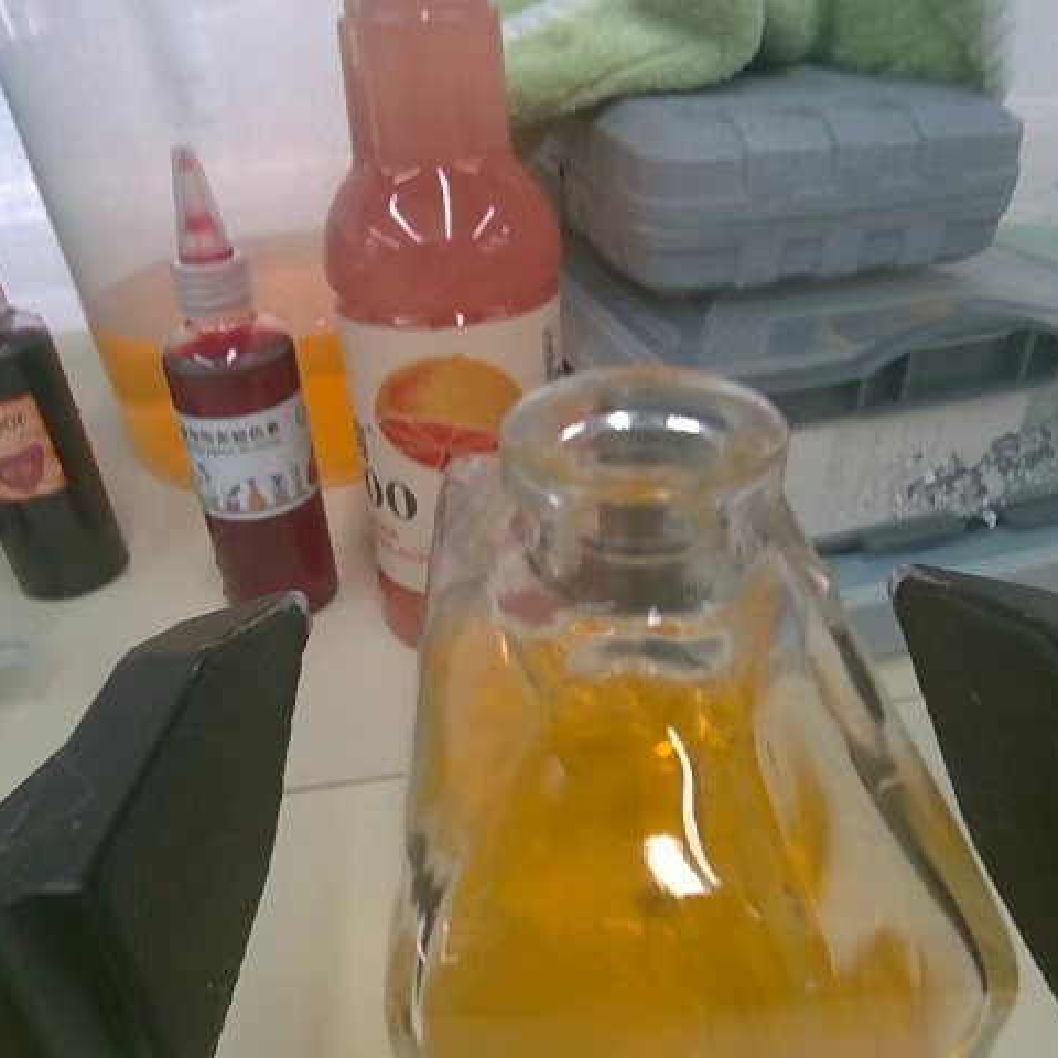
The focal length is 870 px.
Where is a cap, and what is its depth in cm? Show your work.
Location: (210, 270)
Edges: (180, 145), (223, 319)
Span in the image = √((223 − 180)² + (319 − 145)²) = 179 px
Physical span ≈ 4.7 cm
Depth = focal length × physical span / span in the image = 870 × 4.7 / 179 = 22.8 cm
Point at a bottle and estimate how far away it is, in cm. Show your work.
Location: (441, 225)
Edges: (340, 322), (556, 322)
Span in the image = 556 − 340 = 216 px
Physical span ≈ 5.6 cm
Depth = focal length × physical span / span in the image = 870 × 5.6 / 216 = 22.6 cm
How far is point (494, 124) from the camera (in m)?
0.215
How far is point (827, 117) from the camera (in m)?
0.239
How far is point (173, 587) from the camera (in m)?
0.306
